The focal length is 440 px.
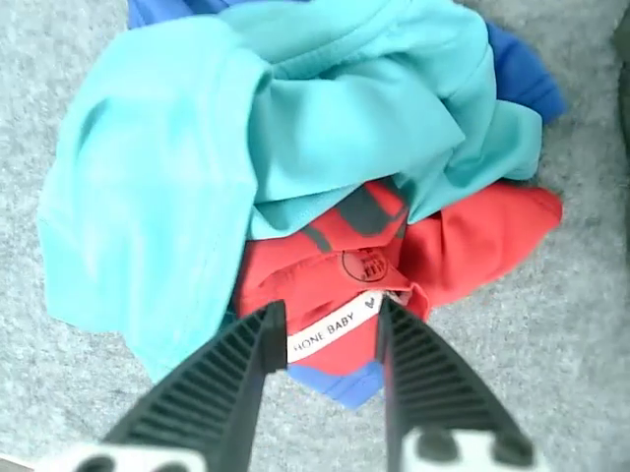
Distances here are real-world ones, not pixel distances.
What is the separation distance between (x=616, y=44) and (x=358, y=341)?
0.629ft

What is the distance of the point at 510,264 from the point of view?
22.7 centimetres

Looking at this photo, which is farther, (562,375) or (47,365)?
(47,365)

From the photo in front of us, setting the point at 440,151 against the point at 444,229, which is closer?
the point at 440,151

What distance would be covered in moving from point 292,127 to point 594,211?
16.9 centimetres

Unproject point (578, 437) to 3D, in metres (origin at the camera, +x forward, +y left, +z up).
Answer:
(0.242, -0.144, -0.109)

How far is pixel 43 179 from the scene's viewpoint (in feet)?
0.95

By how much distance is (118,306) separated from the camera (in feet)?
0.51

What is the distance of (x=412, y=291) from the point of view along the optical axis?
20.1cm

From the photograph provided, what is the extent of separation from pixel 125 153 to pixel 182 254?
3.7cm

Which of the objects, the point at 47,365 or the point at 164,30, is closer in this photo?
the point at 164,30

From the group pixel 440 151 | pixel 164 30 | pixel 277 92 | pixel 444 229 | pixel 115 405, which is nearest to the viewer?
pixel 164 30

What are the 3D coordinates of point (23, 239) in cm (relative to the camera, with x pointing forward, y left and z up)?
(29.9, 19.5, -0.2)

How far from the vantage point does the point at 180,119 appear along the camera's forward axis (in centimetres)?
13.3

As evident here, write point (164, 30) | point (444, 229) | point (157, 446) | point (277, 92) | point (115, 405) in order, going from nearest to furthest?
point (157, 446) → point (164, 30) → point (277, 92) → point (444, 229) → point (115, 405)

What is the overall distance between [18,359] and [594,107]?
1.275ft

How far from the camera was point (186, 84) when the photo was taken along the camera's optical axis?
0.407 ft

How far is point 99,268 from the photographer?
162 millimetres

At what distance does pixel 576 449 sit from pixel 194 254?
0.23m

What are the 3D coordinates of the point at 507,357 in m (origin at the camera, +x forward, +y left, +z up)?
(0.245, -0.106, -0.066)

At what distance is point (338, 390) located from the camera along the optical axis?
21.7 centimetres

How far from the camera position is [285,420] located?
0.910 ft
